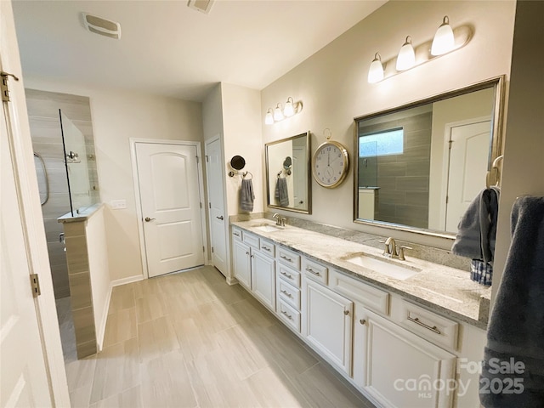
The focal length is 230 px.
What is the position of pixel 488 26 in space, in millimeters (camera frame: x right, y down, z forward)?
(1118, -916, 1170)

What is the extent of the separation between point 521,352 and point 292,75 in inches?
104

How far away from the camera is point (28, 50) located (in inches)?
79.8

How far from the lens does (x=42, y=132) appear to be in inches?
103

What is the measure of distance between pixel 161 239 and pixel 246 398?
2.52 m

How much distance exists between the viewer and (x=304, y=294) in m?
1.79

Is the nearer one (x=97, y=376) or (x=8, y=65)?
(x=8, y=65)

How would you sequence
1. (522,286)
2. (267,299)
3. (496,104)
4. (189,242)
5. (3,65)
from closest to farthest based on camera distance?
(522,286) < (3,65) < (496,104) < (267,299) < (189,242)

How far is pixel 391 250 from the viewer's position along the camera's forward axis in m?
1.58

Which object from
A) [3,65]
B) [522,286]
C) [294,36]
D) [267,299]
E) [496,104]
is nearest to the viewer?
[522,286]

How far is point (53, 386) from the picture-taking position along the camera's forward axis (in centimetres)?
100

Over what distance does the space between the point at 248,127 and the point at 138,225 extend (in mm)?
2078

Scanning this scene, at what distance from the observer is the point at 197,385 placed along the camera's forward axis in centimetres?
158

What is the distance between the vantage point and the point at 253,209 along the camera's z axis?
3061 mm

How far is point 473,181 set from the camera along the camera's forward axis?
1.28m

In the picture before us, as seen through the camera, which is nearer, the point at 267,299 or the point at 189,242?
the point at 267,299

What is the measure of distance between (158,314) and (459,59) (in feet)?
10.7

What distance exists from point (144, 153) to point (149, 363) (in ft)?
8.34

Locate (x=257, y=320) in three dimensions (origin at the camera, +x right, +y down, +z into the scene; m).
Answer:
(-0.15, 1.18, 2.28)

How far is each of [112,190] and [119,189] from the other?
0.08 metres

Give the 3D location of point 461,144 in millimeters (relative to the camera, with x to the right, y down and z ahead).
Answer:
(1098, -342, 1309)

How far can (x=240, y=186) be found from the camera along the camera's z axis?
298 centimetres

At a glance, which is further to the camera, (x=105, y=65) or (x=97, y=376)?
(x=105, y=65)
